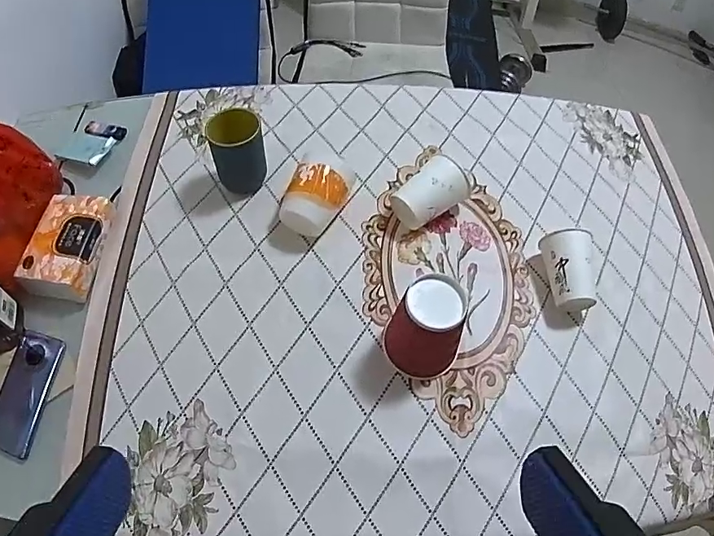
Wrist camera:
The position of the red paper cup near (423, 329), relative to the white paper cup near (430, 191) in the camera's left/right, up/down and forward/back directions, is 4 centimeters left, 16 centimeters down and 13 centimeters back.
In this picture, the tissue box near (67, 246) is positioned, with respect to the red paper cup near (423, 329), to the left.
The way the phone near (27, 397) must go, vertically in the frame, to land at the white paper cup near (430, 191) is up.
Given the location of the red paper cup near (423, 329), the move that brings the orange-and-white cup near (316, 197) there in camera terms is 10 centimeters right, 15 centimeters down and 12 centimeters back.
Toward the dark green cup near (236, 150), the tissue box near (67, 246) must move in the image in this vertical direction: up.
